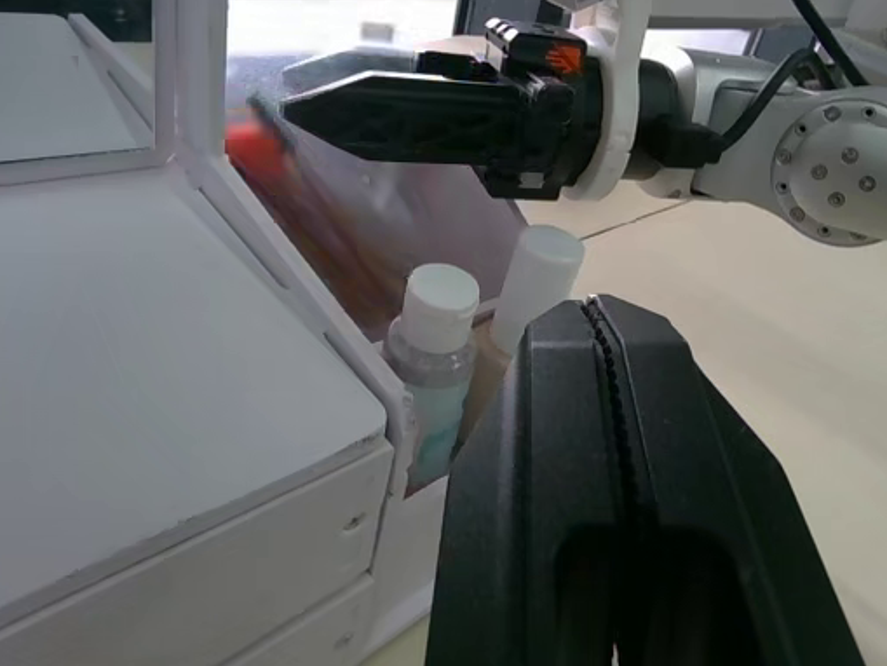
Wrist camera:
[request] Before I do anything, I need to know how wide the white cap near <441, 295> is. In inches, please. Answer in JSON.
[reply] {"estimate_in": 0.8}
